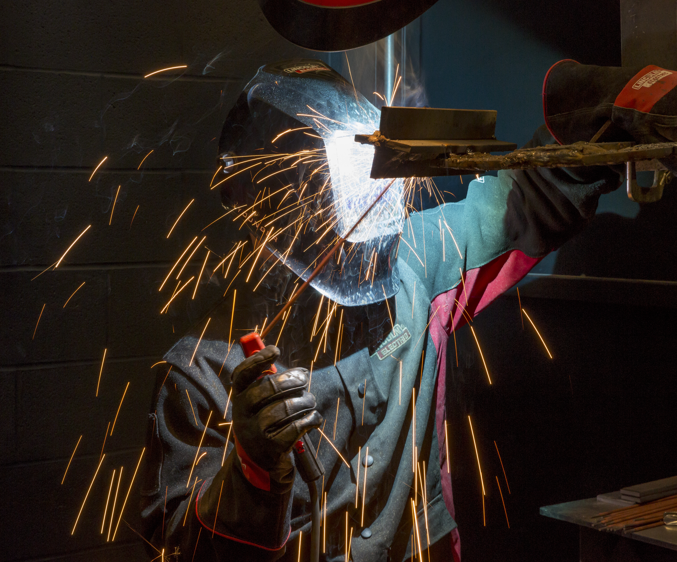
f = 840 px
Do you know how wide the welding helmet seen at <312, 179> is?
around 22.1 centimeters
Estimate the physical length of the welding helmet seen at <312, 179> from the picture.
around 37.1 centimeters
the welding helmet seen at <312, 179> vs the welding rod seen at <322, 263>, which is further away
the welding helmet
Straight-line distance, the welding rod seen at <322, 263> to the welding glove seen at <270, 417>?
around 19.7 centimeters
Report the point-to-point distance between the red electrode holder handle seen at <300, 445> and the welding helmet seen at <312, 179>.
around 38.2 centimeters
